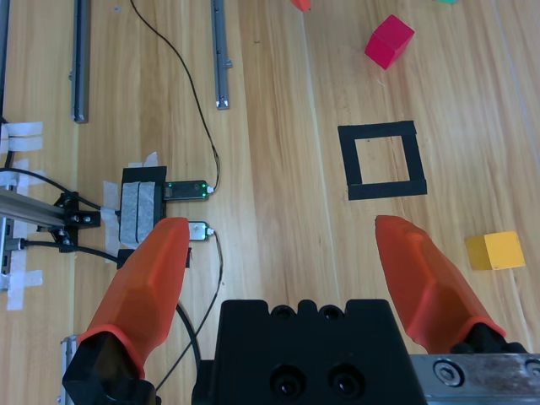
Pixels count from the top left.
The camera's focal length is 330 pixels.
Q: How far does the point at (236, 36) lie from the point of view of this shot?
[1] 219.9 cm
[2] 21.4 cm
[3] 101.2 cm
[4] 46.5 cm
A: 4
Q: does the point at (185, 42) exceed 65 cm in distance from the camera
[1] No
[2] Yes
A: 1
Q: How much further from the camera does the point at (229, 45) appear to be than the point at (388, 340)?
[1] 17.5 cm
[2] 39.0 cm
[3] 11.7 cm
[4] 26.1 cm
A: 2
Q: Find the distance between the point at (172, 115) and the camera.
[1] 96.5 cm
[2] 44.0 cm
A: 2
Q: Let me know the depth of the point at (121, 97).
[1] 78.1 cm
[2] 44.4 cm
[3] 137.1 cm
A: 2
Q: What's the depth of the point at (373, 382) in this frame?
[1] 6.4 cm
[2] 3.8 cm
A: 1
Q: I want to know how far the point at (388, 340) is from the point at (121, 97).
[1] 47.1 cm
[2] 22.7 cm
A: 1
